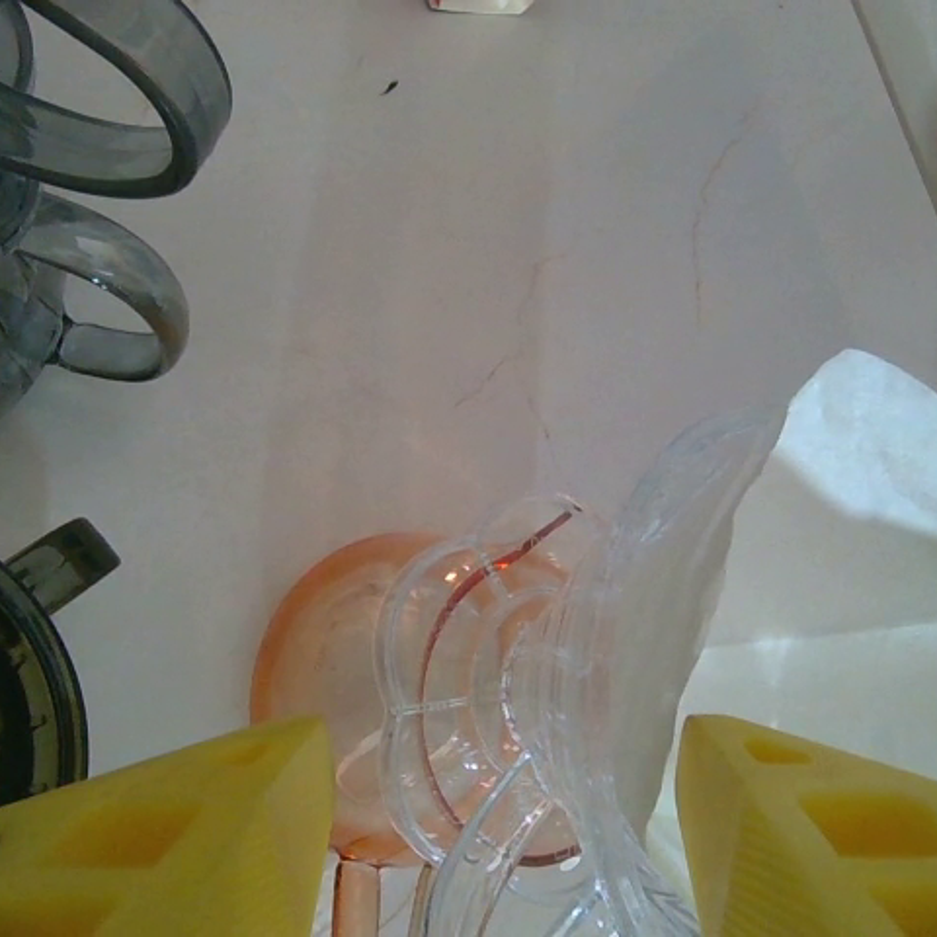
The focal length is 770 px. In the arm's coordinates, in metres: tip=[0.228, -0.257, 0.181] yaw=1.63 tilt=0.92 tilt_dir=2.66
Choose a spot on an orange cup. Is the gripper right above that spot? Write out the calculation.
Orange cup: at (309, 637)
Spot straight below the gripper: (193, 729)
Error right in the picture ≈ 0.032 m
Error up in the picture ≈ 0.027 m
Picture right, in the arm's axes = (cos(yaw), sin(yaw)) = (cos(1.63), sin(1.63)) = (-0.059, 0.998)
Picture up, in the arm's axes = (-sin(yaw), cos(yaw)) = (-0.998, -0.059)
Move = error right * picture right + error up * picture up = 0.032 * (-0.059, 0.998) + 0.027 * (-0.998, -0.059) = (-0.029, 0.030) m
Goal = tip + move = (0.228, -0.257) + (-0.029, 0.030) = (0.199, -0.227) m
Distance to move = sqrt((-0.029)^2 + 0.030^2) = 0.042 m
Lined up (within 0.02 m)? 0.042 >= 0.02, so no
